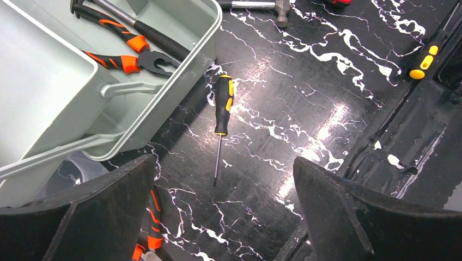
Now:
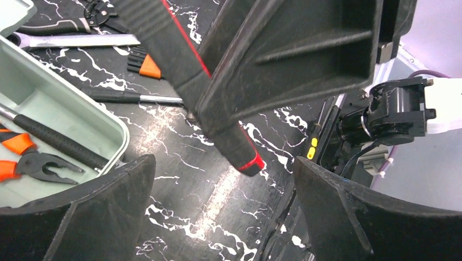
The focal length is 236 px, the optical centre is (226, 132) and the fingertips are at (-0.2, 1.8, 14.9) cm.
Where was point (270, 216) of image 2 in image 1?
[362, 129]
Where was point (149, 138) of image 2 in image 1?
[239, 43]
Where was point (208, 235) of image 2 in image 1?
[292, 138]
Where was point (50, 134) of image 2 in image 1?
[159, 35]
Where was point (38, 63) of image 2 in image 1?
out of view
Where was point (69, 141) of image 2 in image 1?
[172, 41]
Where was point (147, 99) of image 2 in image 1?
[238, 5]
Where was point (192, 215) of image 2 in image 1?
[277, 117]
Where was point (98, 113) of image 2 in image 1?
[195, 1]
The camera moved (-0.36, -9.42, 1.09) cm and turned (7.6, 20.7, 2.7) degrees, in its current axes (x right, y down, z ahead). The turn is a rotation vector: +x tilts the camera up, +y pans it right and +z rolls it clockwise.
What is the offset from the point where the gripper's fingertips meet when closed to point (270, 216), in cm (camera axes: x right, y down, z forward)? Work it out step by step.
In image 1: (362, 129)
Lens distortion: small
Without the rotation = (362, 129) rotated by (-7.6, -20.7, -2.7) degrees = (265, 155)
Shift in y = 155 - 216 = -61 px
Pixels from centre = 155 - 132 = 23 px
Depth = (focal length × move down - pixels from centre × move ahead) / shift = (236 × (-9.42) - 23 × 1.09) / (-61) = (-2223.12 - 25.07) / (-61) = -2248.19 / (-61) = 36.9 cm
Right of the camera = (x - centre x) × depth / focal length = (270 - 226) × 36.9 / 236 = 6.9 cm
Down from the camera = (y - centre y) × depth / focal length = (216 - 132) × 36.9 / 236 = 13.1 cm
Offset = (right, down, depth) - fingertips = (6.9, 13.1, 36.9) - (-0.2, 1.8, 14.9) = (7.1, 11.3, 22.0) cm
Is that point where the fingertips would close? no
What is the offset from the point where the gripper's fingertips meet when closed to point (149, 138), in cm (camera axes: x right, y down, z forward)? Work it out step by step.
In image 1: (239, 43)
Lens distortion: small
Without the rotation = (239, 43) rotated by (-7.6, -20.7, -2.7) degrees = (149, 76)
Shift in y = 76 - 138 = -62 px
Pixels from centre = 76 - 132 = -56 px
Depth = (focal length × move down - pixels from centre × move ahead) / shift = (236 × (-9.42) - (-56) × 1.09) / (-62) = (-2223.12 - (-61.04)) / (-62) = -2162.08 / (-62) = 34.9 cm
Right of the camera = (x - centre x) × depth / focal length = (149 - 226) × 34.9 / 236 = -11.4 cm
Down from the camera = (y - centre y) × depth / focal length = (138 - 132) × 34.9 / 236 = 0.9 cm
Offset = (right, down, depth) - fingertips = (-11.4, 0.9, 34.9) - (-0.2, 1.8, 14.9) = (-11.2, -0.9, 20.0) cm
Is that point where the fingertips would close? no
